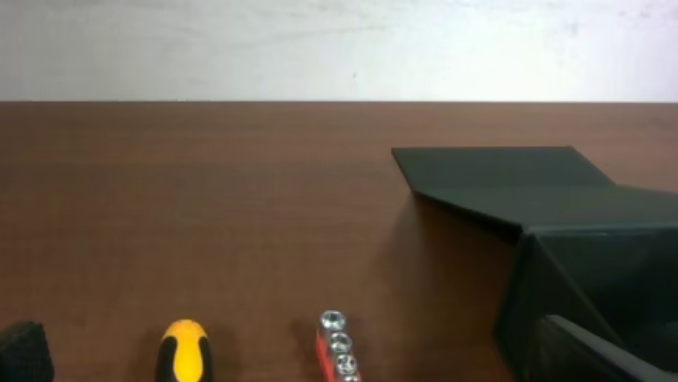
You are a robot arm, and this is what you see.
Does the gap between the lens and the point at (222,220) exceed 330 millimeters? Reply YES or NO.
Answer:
YES
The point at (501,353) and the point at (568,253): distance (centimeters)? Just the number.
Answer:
7.5
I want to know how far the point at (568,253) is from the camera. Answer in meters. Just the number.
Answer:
0.313
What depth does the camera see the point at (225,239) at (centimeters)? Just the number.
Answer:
39.9
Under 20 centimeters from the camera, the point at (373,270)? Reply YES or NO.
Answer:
NO
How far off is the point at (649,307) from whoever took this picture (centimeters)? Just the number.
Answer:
36.4
